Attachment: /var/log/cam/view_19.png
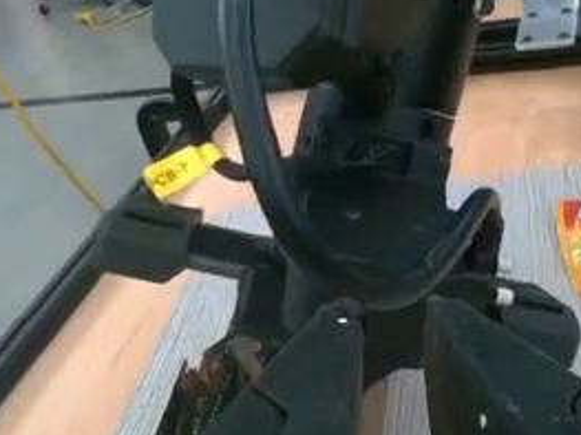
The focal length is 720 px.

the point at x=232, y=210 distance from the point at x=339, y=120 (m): 0.33
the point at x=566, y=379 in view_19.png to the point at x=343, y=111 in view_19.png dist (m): 0.18
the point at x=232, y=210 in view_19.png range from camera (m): 0.57
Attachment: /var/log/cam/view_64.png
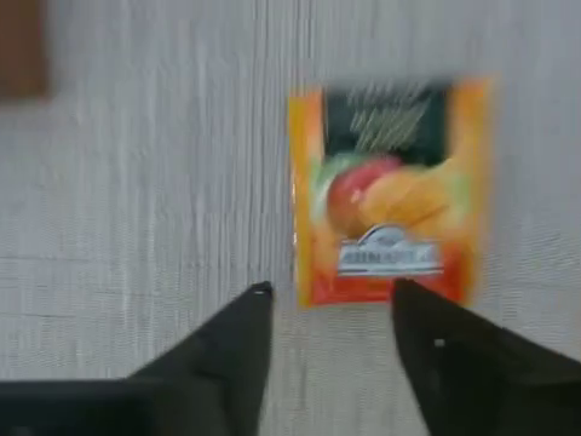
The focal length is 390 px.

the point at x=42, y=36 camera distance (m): 0.15
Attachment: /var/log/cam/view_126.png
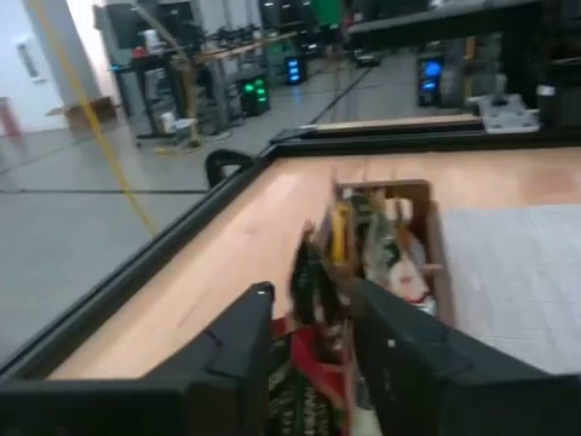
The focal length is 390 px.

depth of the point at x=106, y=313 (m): 0.29
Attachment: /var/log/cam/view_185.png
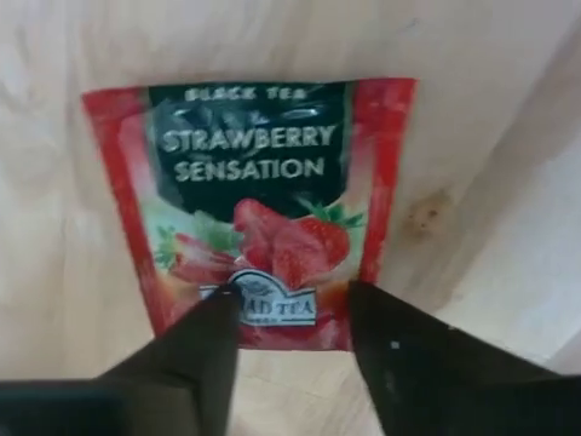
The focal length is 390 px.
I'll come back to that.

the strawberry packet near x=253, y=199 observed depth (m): 0.09
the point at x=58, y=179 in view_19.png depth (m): 2.66
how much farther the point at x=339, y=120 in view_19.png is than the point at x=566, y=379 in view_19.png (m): 0.17
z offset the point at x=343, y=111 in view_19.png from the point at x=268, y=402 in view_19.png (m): 0.17
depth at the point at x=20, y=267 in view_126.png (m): 2.18
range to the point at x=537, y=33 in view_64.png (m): 0.12
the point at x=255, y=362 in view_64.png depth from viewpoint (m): 0.08
